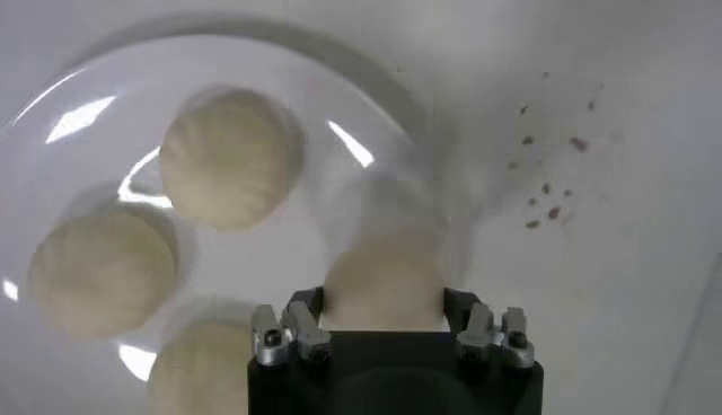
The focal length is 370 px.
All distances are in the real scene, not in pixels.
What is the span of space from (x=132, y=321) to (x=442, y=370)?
24.3cm

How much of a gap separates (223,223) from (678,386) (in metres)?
0.432

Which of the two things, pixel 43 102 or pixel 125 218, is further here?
pixel 125 218

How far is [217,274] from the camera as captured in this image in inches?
11.28

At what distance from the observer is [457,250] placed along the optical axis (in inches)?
12.04

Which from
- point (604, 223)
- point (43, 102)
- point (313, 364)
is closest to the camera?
point (313, 364)

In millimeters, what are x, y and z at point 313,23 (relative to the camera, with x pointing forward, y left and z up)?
(269, 38, 136)

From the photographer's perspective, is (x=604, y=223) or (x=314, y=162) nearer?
(x=314, y=162)

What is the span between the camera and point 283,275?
11.47 inches

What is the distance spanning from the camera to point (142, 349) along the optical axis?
0.288 metres

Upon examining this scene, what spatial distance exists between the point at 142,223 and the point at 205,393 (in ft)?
0.456

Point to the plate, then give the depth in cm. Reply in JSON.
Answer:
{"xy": [340, 124], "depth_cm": 26.1}

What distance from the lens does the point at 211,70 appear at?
0.801 feet

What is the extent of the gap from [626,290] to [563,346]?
0.075 m

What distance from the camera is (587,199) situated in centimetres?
31.0

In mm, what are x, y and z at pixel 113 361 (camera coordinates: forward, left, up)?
(286, 197, -119)

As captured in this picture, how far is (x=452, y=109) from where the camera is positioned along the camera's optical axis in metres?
0.288

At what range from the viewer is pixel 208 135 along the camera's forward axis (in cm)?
25.5
